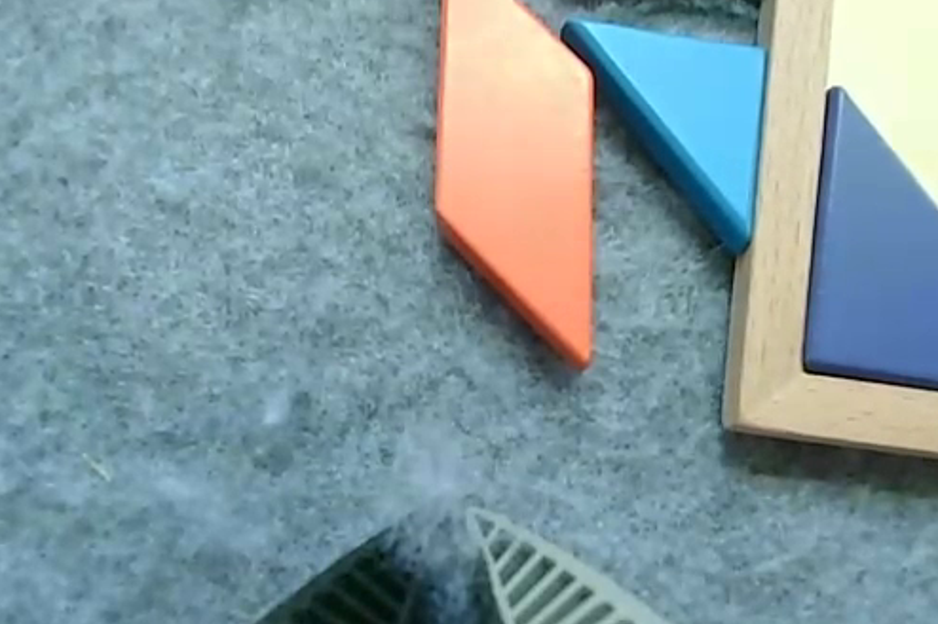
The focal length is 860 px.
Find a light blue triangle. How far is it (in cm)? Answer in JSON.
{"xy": [688, 93], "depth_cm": 13.9}
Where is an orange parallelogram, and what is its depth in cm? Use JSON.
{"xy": [515, 93], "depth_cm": 13.7}
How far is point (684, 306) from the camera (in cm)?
14.3
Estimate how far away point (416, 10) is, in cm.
14.9
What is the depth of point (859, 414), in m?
0.132
